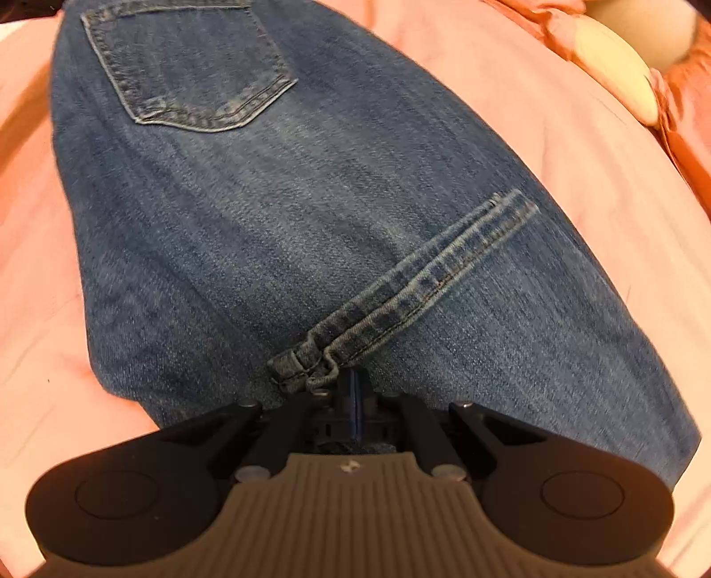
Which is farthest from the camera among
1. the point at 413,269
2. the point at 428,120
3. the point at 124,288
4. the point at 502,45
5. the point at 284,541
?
the point at 502,45

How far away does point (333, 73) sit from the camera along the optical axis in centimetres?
20.0

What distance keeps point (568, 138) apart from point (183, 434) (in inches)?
14.36

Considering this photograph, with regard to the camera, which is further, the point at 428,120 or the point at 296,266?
the point at 428,120

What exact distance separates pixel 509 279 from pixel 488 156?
90mm

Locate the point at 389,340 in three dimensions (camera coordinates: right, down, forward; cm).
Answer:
(1.8, 1.9, 16.1)

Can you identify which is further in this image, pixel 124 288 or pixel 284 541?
pixel 124 288

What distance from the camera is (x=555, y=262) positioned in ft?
0.608

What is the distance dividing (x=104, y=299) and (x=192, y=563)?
0.149m

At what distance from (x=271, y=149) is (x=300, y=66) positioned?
87mm

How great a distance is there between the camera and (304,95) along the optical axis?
192 mm

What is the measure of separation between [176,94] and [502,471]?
26.4 cm

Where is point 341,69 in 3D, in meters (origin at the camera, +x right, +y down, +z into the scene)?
(-0.008, -0.169, 0.202)

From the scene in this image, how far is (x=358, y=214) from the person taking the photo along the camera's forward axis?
174 mm

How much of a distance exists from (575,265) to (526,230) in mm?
44

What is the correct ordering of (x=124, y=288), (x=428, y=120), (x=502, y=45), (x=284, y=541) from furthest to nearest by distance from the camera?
(x=502, y=45) → (x=428, y=120) → (x=124, y=288) → (x=284, y=541)

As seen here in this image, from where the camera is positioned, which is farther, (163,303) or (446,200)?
(446,200)

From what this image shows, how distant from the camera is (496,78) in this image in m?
0.260

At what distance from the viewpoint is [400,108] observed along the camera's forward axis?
0.199 meters

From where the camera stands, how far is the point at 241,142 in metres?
0.176

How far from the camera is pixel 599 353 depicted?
0.575ft

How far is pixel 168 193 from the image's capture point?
0.521ft

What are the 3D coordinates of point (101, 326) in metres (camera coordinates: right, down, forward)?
(-0.129, 0.013, 0.137)
